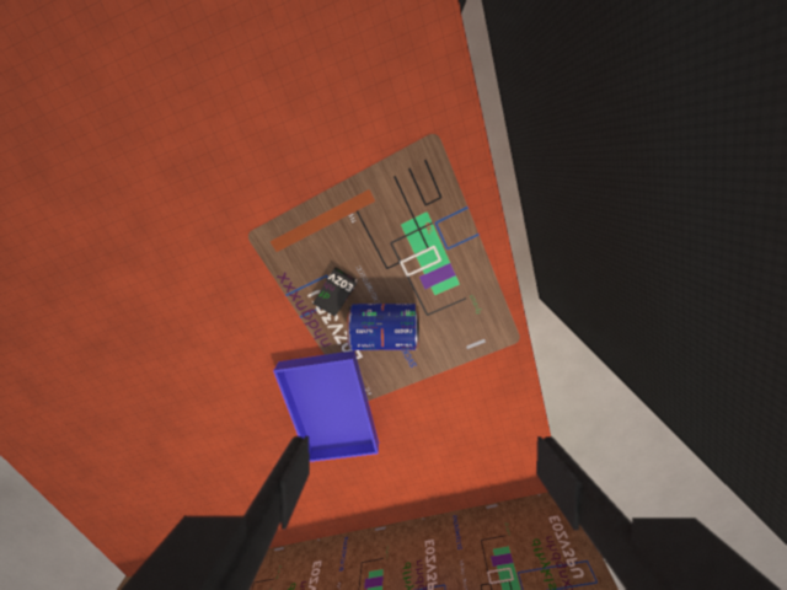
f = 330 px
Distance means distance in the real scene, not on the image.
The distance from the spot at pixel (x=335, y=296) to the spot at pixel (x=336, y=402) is 224 mm.
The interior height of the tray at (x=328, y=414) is 23 mm.
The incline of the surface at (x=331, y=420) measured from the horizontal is 0°.
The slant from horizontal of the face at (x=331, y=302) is 0°.
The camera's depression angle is 68°.
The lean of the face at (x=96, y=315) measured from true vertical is 90°.
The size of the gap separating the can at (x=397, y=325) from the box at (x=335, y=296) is 12 mm.
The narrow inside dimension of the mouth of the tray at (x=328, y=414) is 134 mm.
